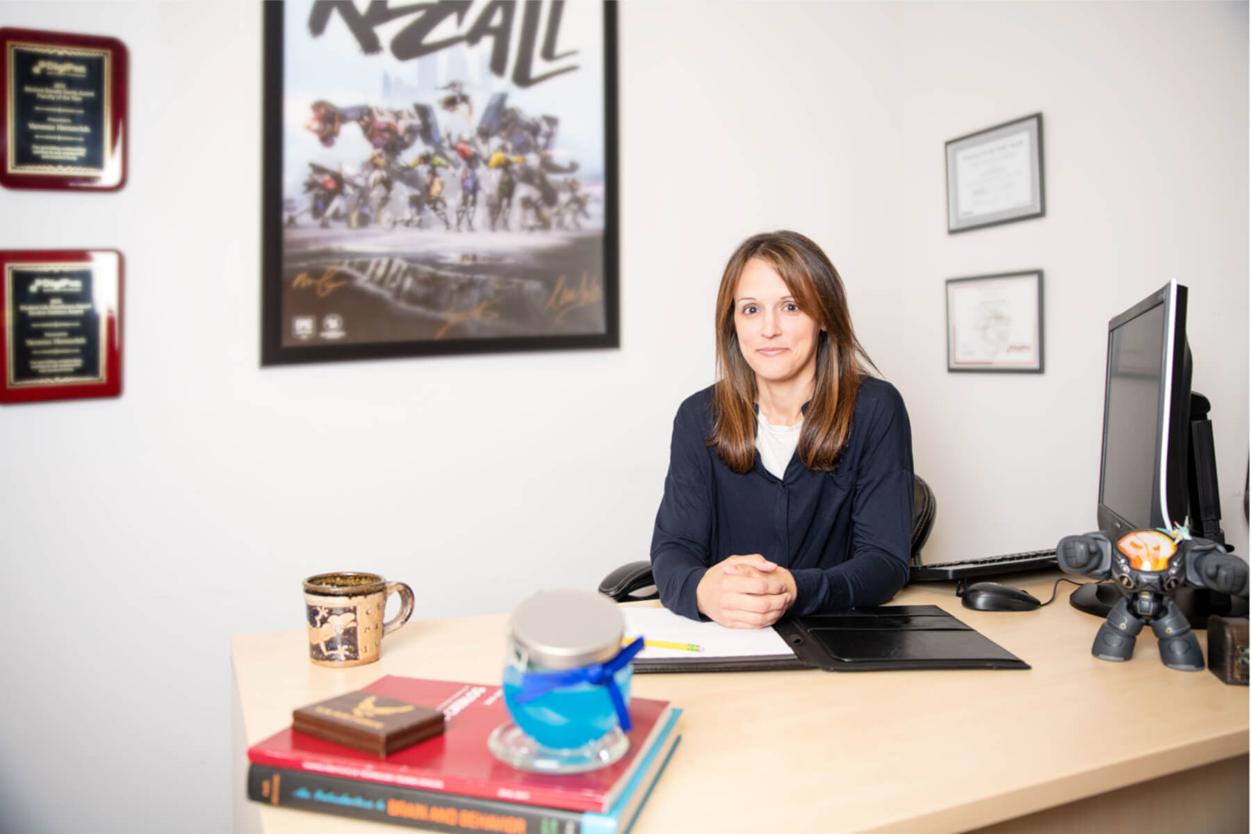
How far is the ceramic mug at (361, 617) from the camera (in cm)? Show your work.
Edge pixels: (305, 609), (414, 609)
Actual span ≈ 14.5 cm
Span in pixels = 414 − 305 = 109 px
Focal length ≈ 850 px
Depth = focal length × actual span ÷ span in pixels = 850 × 14.5 ÷ 109 = 113.1 cm
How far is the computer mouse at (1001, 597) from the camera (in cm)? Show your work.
Edge pixels: (961, 600), (1040, 600)
Actual span ≈ 13.3 cm
Span in pixels = 1040 − 961 = 79 px
Depth = focal length × actual span ÷ span in pixels = 850 × 13.3 ÷ 79 = 143.1 cm
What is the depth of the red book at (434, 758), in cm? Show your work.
Edge pixels: (252, 745), (626, 779)
Actual span ≈ 33.6 cm
Span in pixels = √((626 − 252)² + (779 − 745)²) = 376 px
Depth = focal length × actual span ÷ span in pixels = 850 × 33.6 ÷ 376 = 76.0 cm
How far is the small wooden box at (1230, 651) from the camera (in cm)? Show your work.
Edge pixels: (1228, 617), (1228, 684)
Actual span ≈ 8.5 cm
Span in pixels = 684 − 617 = 67 px
Depth = focal length × actual span ÷ span in pixels = 850 × 8.5 ÷ 67 = 107.8 cm
